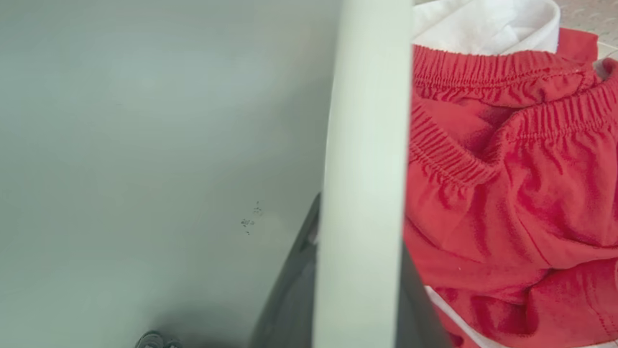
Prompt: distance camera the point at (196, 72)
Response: Looks like 11.7 in.

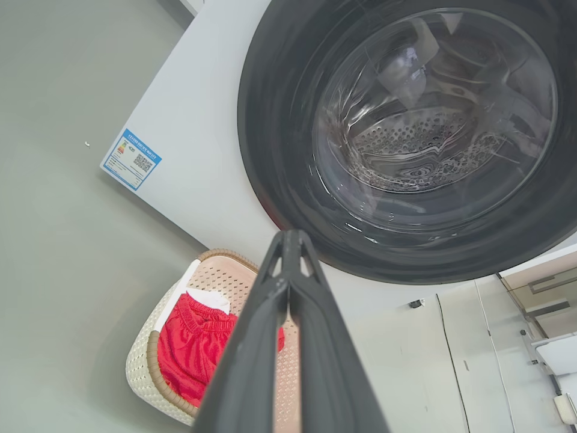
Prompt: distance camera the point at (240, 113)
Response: Looks like 15.8 in.

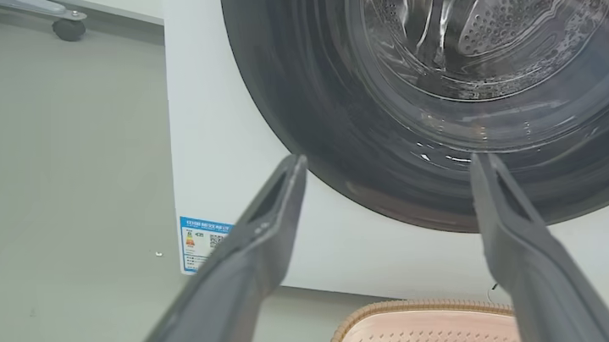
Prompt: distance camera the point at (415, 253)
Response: Looks like 21.1 in.

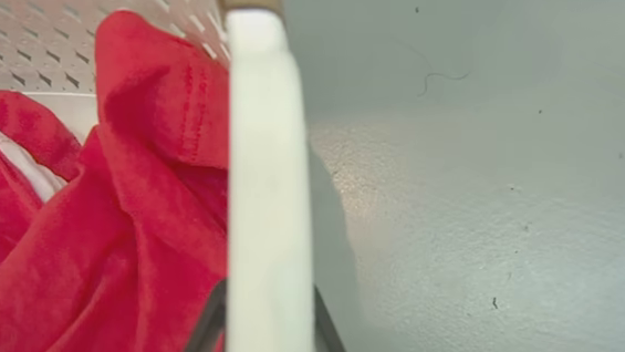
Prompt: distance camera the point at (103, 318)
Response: Looks like 6.1 in.

